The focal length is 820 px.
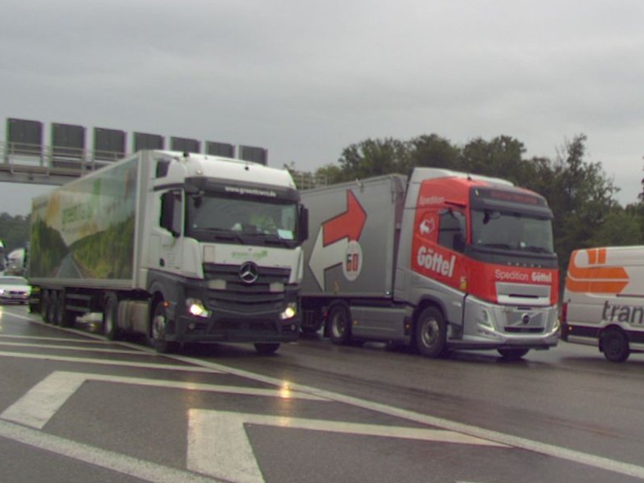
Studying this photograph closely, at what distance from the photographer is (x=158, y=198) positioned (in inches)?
660

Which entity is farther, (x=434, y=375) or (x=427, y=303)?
(x=427, y=303)

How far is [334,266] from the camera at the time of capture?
20.2m

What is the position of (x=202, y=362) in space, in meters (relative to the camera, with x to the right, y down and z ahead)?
(-1.83, 1.85, 13.26)

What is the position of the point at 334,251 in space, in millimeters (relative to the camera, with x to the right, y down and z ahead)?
(357, 231, 20158)

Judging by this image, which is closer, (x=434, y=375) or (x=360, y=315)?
(x=434, y=375)

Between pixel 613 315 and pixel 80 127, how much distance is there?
32493 millimetres

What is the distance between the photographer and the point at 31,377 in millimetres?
10921

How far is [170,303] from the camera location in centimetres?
1549

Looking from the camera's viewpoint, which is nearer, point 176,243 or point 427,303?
point 176,243

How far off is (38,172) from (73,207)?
1914cm

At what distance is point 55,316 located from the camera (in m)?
24.9

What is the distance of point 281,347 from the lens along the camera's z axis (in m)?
16.7

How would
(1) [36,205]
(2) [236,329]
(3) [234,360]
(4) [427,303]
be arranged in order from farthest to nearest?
(1) [36,205] > (4) [427,303] > (2) [236,329] > (3) [234,360]

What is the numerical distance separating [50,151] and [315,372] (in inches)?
1275

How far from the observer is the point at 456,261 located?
16.0 meters

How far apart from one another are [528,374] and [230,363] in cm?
465

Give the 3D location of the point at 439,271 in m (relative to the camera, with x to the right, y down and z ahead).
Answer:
(2.39, 0.60, 16.40)

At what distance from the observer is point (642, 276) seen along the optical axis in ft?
54.5

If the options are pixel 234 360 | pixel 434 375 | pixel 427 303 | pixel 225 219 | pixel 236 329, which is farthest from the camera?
pixel 225 219

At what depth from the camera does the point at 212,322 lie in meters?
15.5

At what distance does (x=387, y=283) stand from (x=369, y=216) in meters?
1.65

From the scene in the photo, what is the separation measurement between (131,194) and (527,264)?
8.48 metres
